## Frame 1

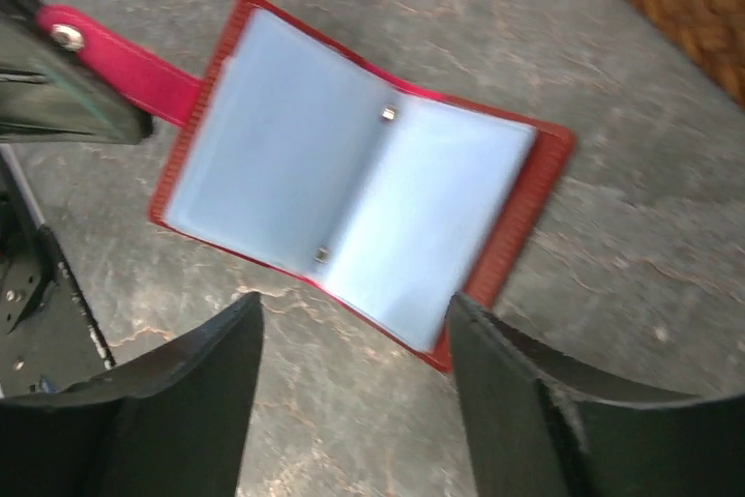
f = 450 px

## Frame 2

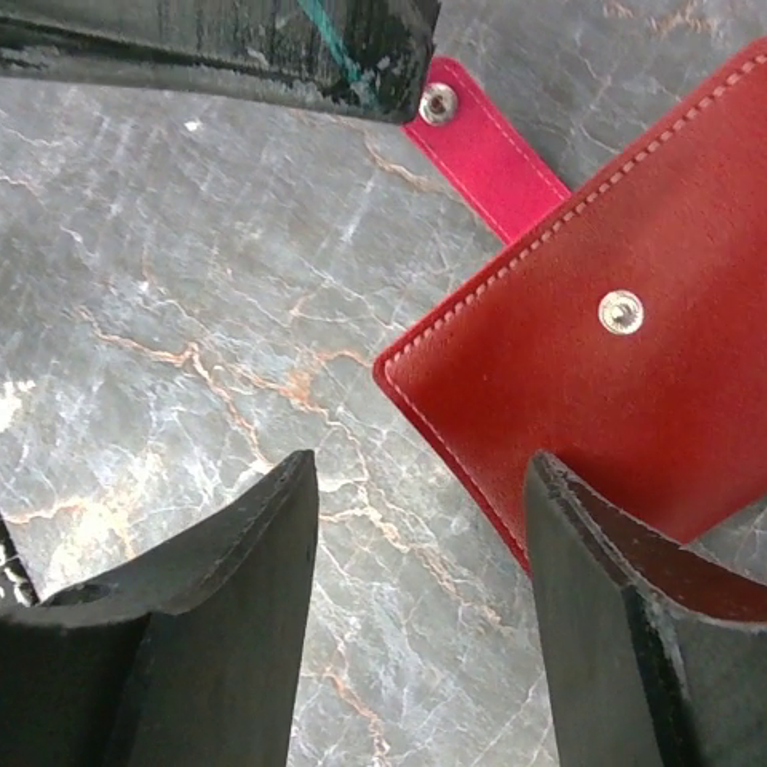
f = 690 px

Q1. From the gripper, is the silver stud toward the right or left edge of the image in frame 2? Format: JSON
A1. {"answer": "right"}

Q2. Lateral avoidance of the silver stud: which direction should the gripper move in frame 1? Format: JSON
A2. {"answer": "right"}

